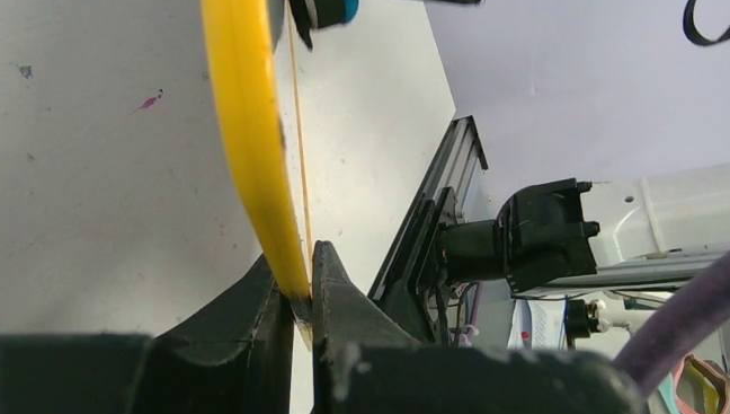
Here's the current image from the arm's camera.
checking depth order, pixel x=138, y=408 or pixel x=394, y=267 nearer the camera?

Pixel x=138, y=408 sits closer.

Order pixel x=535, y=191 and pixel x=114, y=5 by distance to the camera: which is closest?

Pixel x=114, y=5 is closest.

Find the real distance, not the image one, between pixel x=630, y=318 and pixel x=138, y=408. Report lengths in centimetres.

Approximately 165.2 centimetres.

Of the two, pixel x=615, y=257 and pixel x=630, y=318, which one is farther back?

Pixel x=630, y=318 is further.

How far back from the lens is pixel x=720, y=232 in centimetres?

41.8 centimetres, roughly.

